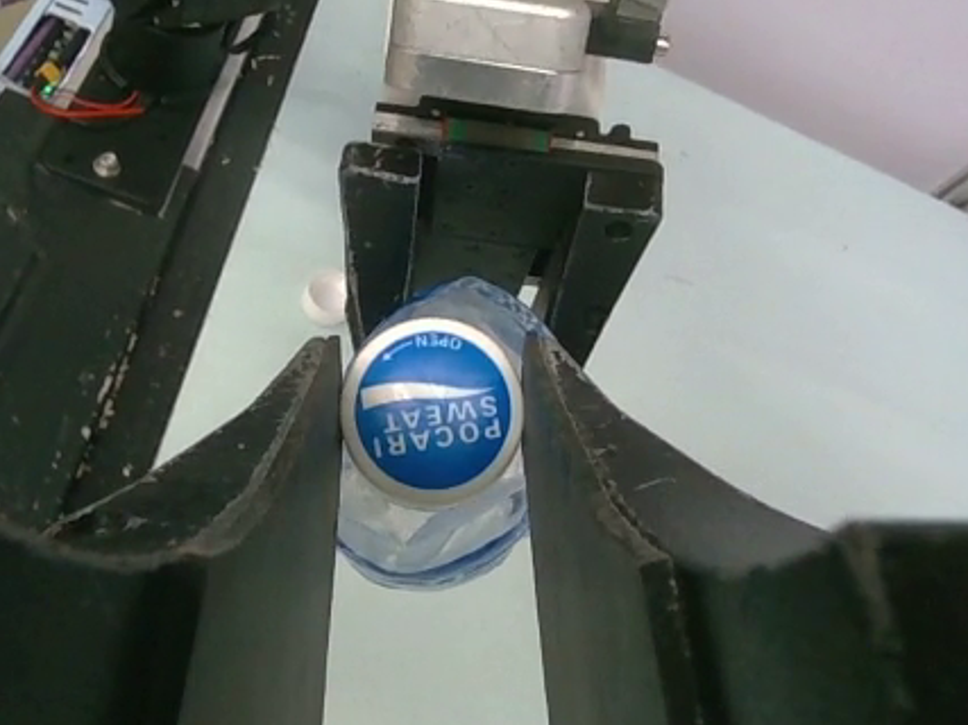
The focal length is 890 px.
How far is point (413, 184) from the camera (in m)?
0.237
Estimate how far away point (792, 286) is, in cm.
70.8
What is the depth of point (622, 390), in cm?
57.2
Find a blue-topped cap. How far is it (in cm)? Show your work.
Pixel: (434, 386)
Opposite edges: (341, 412), (522, 412)
Size in the image = 522 - 341 = 181 px
Actual size: about 2.4 cm
Depth = focal length * actual size / size in the image = 890 * 2.4 / 181 = 11.8 cm
